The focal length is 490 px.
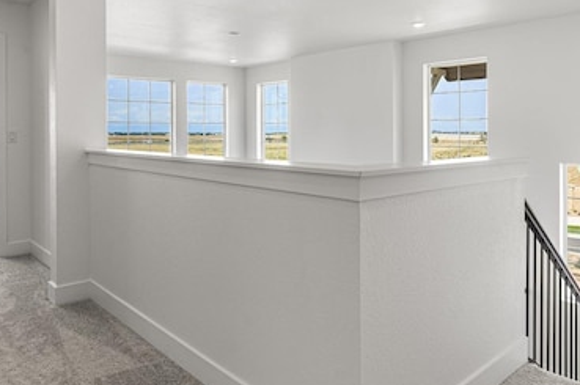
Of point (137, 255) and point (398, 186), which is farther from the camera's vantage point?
point (137, 255)

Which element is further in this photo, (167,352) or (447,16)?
(447,16)

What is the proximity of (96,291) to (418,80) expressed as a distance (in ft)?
16.5

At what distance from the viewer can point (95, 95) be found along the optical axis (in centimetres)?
365

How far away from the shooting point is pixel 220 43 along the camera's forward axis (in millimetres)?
7162

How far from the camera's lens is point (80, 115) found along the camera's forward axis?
360 cm

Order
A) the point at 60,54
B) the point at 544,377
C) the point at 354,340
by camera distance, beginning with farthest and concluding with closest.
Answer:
the point at 60,54
the point at 544,377
the point at 354,340

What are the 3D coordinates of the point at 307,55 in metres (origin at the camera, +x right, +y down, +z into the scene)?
(0.30, -2.37, 8.20)

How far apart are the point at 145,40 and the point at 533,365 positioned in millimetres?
6165

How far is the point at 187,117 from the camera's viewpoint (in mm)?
9483

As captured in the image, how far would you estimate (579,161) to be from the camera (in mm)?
5230

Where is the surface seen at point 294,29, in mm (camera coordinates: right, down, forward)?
(64, -2132, 6138)

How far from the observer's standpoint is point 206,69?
9.52 meters

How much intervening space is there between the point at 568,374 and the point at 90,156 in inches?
157

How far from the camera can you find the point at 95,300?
3.67 m

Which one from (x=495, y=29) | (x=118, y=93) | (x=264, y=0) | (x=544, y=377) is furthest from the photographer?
(x=118, y=93)

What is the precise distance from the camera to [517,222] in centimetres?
278

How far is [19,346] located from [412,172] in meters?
2.49

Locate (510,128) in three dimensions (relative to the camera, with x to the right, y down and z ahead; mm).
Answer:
(2674, -794, 5797)

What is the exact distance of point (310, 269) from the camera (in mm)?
1948

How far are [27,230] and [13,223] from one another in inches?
5.7

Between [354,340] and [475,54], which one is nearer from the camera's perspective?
[354,340]

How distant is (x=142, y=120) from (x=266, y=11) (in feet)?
14.8
